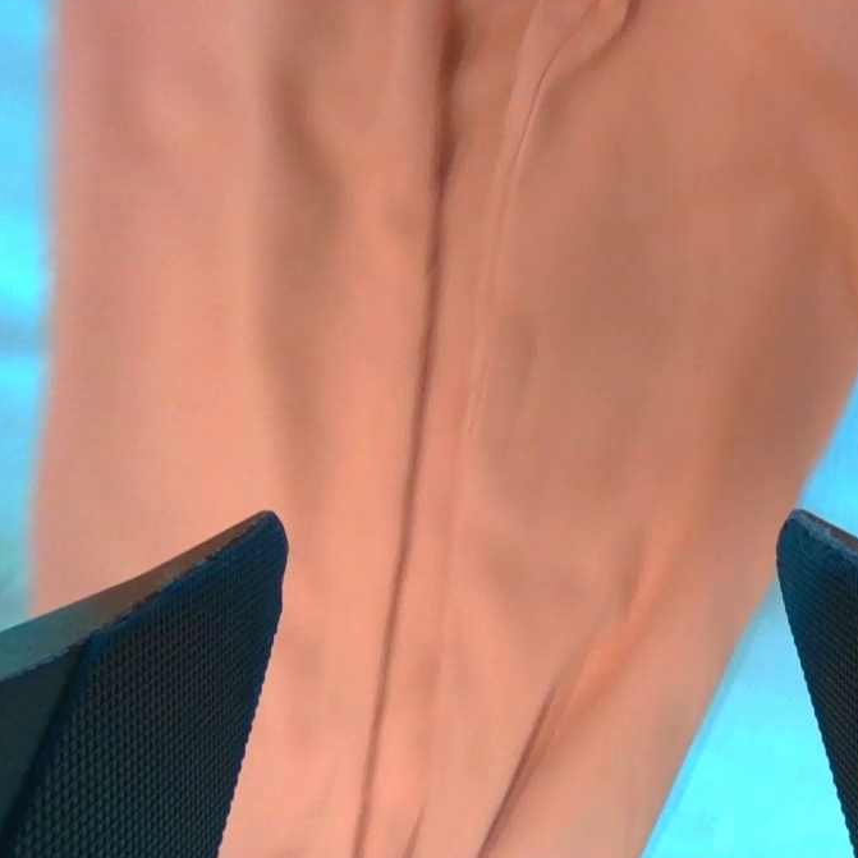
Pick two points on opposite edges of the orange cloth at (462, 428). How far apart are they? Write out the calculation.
Physical size ≈ 22.5 cm
Endpoints: (45, 428), (833, 428)
Size in pixels = 833 - 45 = 788 px
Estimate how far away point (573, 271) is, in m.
0.210
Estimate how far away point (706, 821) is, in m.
0.260
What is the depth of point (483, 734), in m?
0.260
